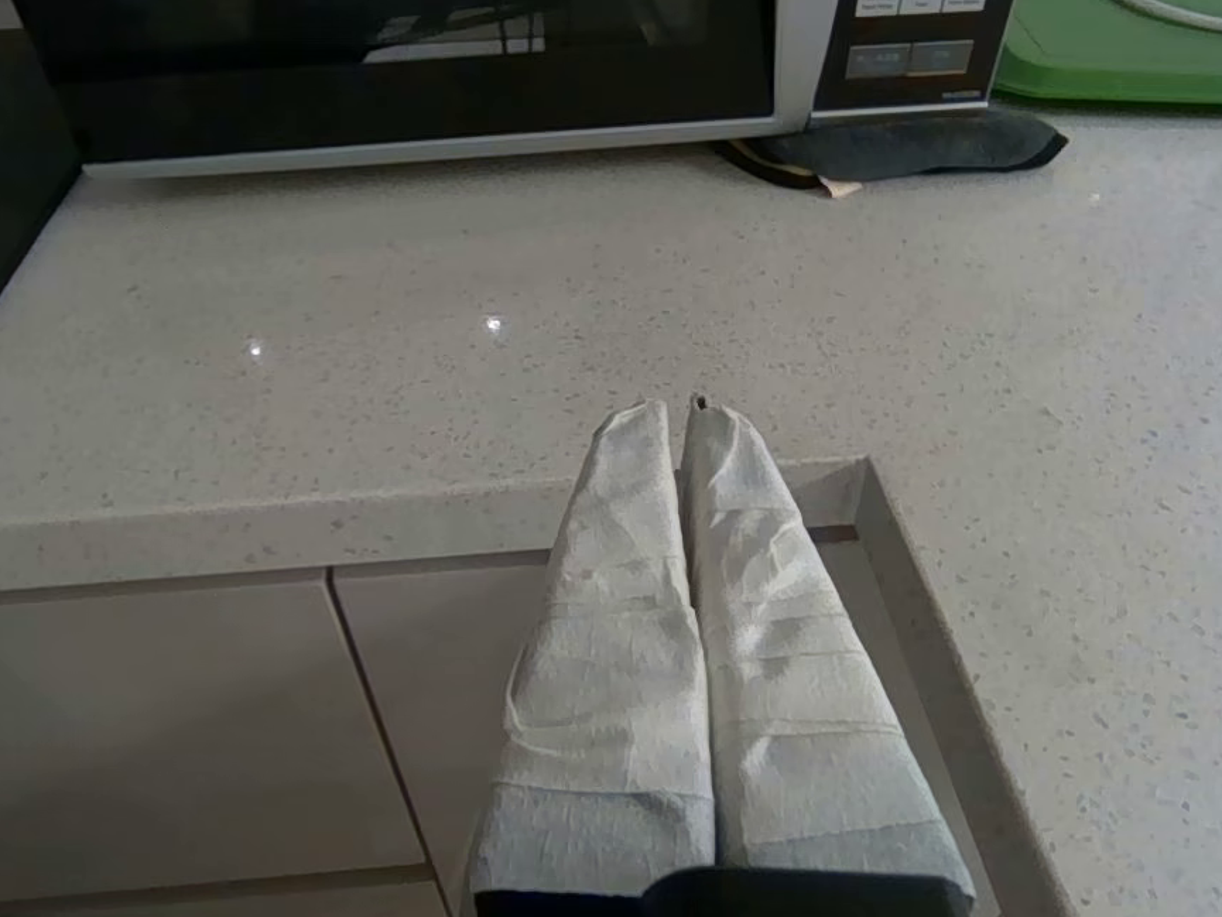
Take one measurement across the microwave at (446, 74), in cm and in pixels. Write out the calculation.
Actual size ~ 47.9 cm
Edge pixels: (45, 74), (992, 74)
Size in the image = 992 - 45 = 947 px
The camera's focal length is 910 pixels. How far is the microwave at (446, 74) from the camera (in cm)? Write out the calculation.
Distance = focal length * actual size / size in the image = 910 * 47.9 / 947 = 46.0 cm
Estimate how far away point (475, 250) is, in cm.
46.2
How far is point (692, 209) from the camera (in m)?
0.484
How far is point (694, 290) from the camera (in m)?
0.429
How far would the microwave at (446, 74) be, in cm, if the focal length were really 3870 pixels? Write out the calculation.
Distance = focal length * actual size / size in the image = 3870 * 47.9 / 947 = 195.7 cm
